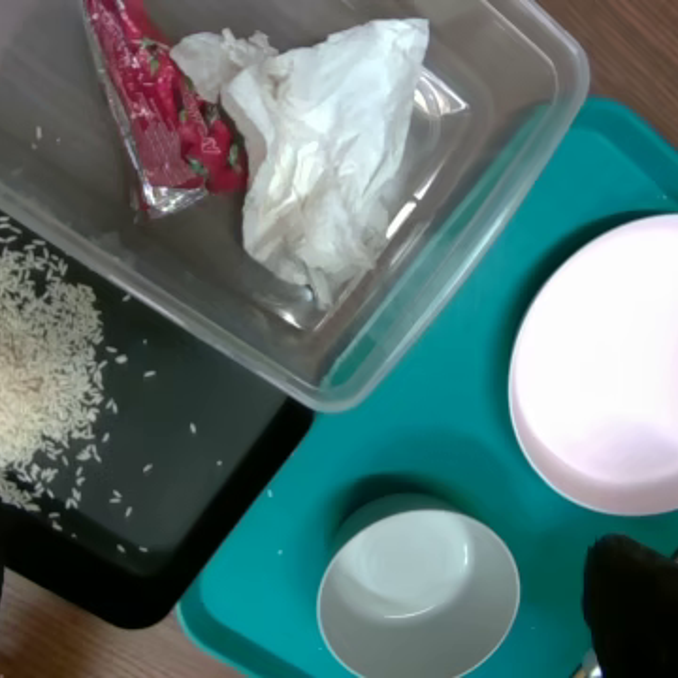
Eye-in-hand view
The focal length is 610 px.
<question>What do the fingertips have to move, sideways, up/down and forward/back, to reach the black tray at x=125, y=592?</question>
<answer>4.2 in left, 9.4 in down and 8.0 in forward, relative to the hand.</answer>
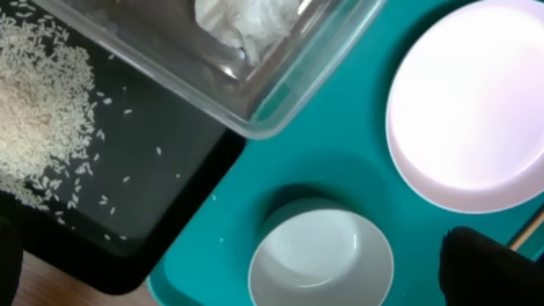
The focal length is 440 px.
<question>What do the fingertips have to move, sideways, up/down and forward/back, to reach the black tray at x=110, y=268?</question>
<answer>4.2 in left, 9.4 in down and 8.0 in forward, relative to the hand.</answer>
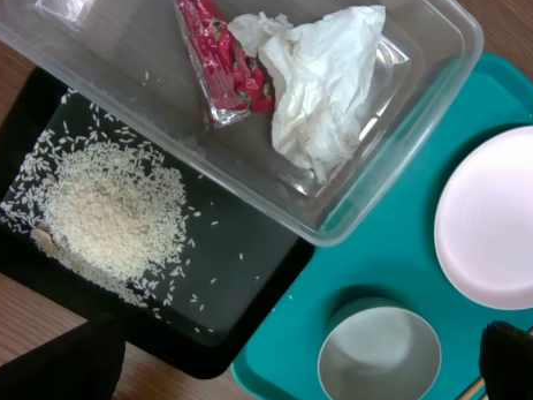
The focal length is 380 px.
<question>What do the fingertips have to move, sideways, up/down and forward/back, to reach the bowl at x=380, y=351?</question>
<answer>3.3 in right, 9.9 in down and 8.8 in forward, relative to the hand.</answer>
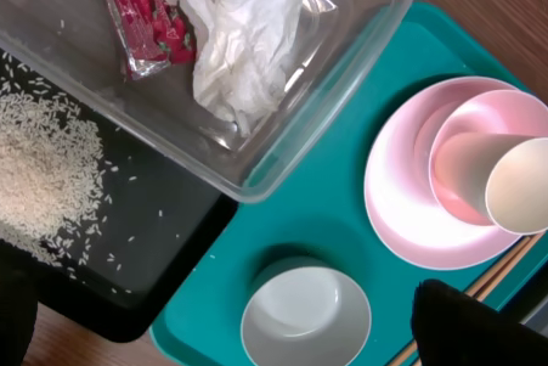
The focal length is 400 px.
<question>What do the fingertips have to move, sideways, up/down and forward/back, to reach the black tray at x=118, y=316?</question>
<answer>4.2 in left, 9.5 in down and 8.1 in forward, relative to the hand.</answer>
